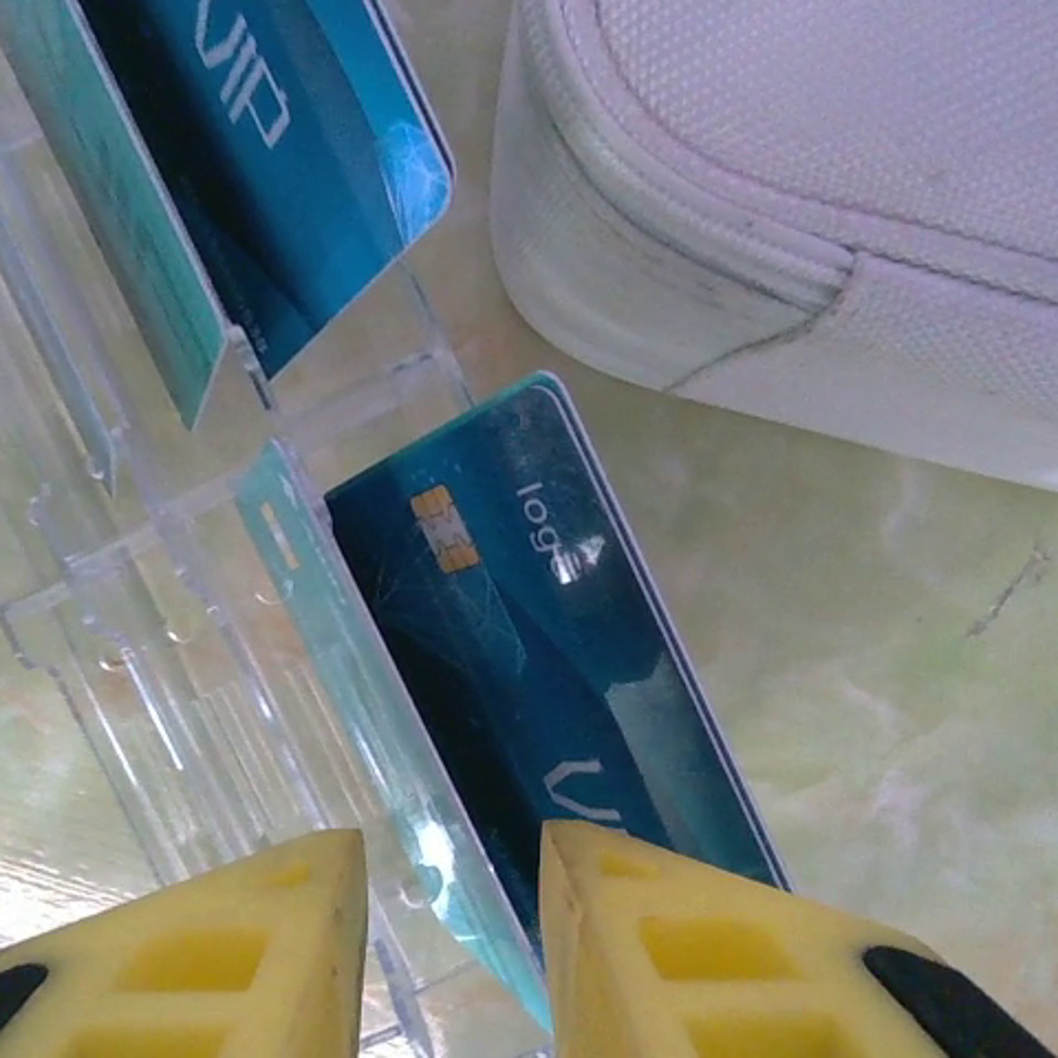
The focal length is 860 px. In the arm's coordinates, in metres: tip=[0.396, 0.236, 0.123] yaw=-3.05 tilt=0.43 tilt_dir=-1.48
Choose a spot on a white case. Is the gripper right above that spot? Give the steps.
White case: at (829, 199)
Spot straight below the gripper: (453, 791)
Gap right in the picture ≈ 0.051 m
Gap up in the picture ≈ 0.079 m
Picture right, in the arm's axes = (cos(yaw), sin(yaw)) = (cos(-3.05), sin(-3.05)) = (-0.996, -0.091)
Picture up, in the arm's axes = (-sin(yaw), cos(yaw)) = (0.091, -0.996)
Move = gap right * picture right + gap up * picture up = 0.051 * (-0.996, -0.091) + 0.079 * (0.091, -0.996) = (-0.044, -0.083) m
Goal = tip + move = (0.396, 0.236) + (-0.044, -0.083) = (0.352, 0.153) m
Length of the move = sqrt((-0.044)^2 + (-0.083)^2) = 0.094 m
Lined up (within 0.02 m)? 0.094 >= 0.02, so no
